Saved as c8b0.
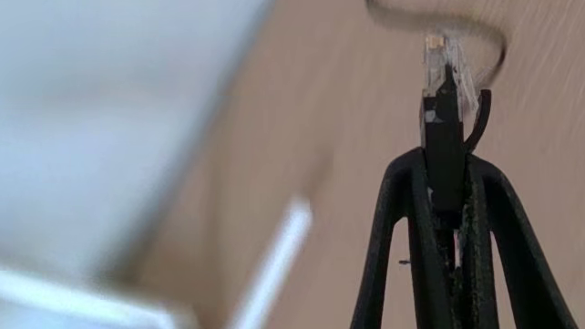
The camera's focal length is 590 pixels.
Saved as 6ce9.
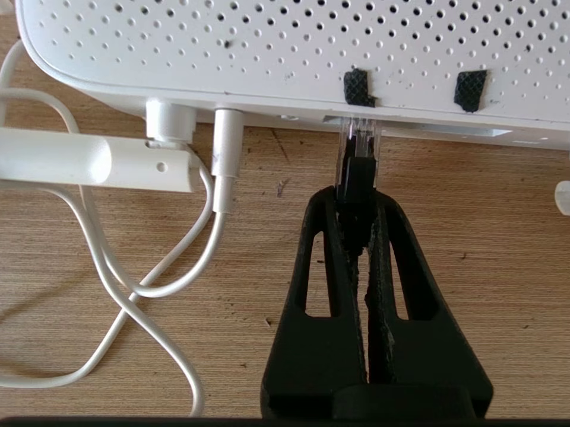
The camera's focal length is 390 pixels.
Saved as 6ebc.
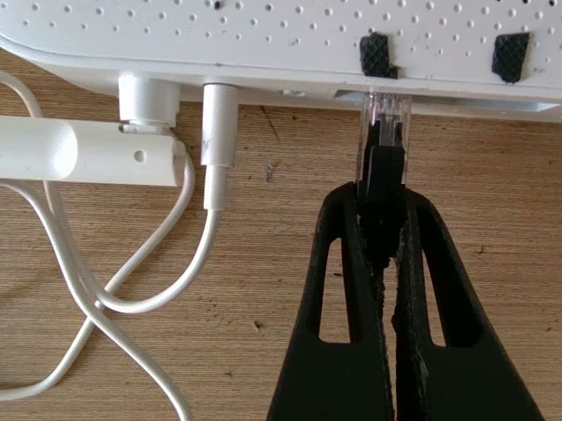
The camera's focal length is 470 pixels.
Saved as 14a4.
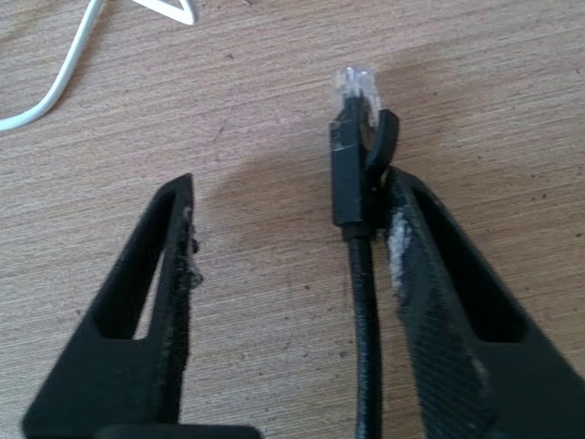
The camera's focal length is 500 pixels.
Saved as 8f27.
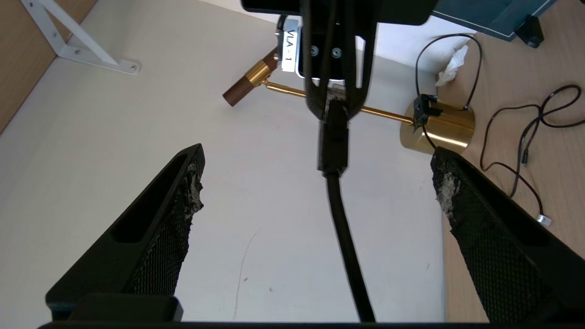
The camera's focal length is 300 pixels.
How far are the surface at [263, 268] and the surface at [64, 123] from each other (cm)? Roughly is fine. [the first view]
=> ~15 centimeters.
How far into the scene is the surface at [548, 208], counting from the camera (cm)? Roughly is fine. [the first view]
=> ~34 centimeters.
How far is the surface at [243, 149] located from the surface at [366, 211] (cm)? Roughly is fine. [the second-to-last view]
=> ~4 centimeters.
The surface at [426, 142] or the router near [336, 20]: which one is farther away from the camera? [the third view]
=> The surface at [426, 142].
